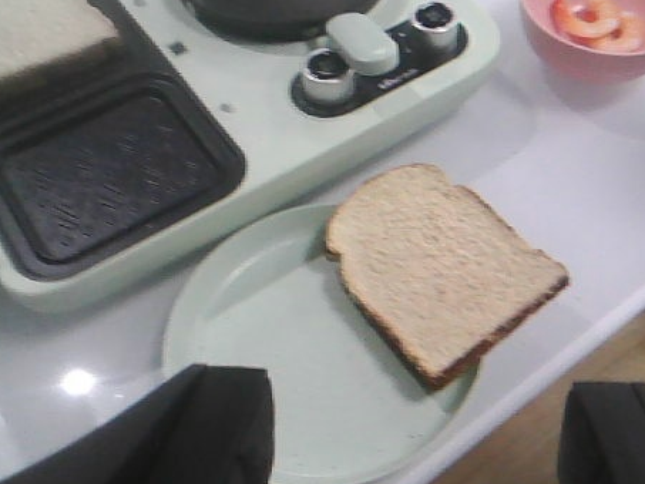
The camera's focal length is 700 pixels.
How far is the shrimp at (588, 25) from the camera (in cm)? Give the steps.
True size ≈ 4.9 cm
Edge pixels: (552, 12), (609, 33)
Size in the image = √((609 − 552)² + (33 − 12)²) = 61 px
Depth = focal length × true size / size in the image = 700 × 4.9 / 61 = 56.2 cm
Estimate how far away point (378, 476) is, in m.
0.368
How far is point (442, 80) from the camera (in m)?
0.466
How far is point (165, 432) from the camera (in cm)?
9.1
